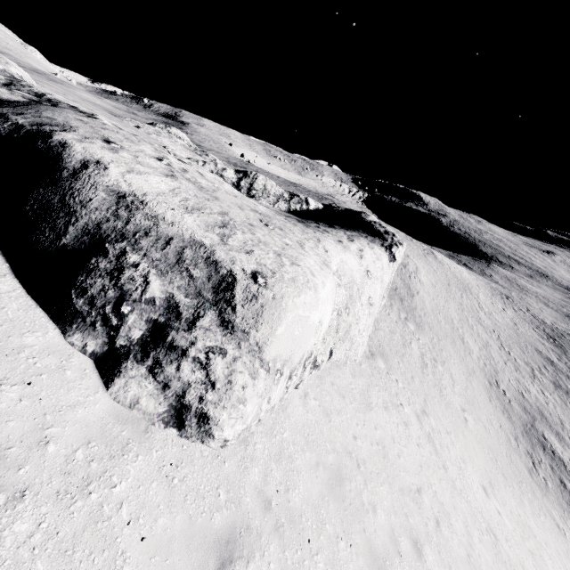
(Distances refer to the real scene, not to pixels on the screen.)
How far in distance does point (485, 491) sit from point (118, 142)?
25064 mm

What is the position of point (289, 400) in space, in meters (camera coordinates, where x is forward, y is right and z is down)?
(9.09, 0.16, 3.68)

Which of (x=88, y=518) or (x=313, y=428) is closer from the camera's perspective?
(x=88, y=518)

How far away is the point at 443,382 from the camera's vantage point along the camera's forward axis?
85.4ft

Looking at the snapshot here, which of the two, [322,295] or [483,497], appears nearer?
[322,295]

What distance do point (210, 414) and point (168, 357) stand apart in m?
1.45

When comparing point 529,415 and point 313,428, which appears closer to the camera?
point 313,428

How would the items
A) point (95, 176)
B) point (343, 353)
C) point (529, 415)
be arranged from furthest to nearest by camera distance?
point (529, 415), point (343, 353), point (95, 176)

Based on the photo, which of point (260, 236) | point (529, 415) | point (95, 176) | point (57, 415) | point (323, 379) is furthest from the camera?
point (529, 415)

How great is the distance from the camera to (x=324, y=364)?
479 inches

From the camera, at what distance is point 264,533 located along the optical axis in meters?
5.26

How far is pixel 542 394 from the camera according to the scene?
1400 inches

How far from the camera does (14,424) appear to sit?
159 inches

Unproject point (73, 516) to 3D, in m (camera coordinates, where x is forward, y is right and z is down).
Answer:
(3.72, -2.76, 3.01)

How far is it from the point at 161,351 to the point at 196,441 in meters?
1.93

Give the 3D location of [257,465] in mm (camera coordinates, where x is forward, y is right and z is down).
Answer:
(6309, -601, 3992)

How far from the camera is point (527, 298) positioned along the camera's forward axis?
73.2m

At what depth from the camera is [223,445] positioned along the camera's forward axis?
5992mm

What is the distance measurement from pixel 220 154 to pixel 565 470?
8401 cm

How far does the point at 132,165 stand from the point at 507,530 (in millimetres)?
23470

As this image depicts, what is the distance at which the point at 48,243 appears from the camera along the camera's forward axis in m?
6.16

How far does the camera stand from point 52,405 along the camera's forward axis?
452 centimetres

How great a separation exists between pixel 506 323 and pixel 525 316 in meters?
13.4
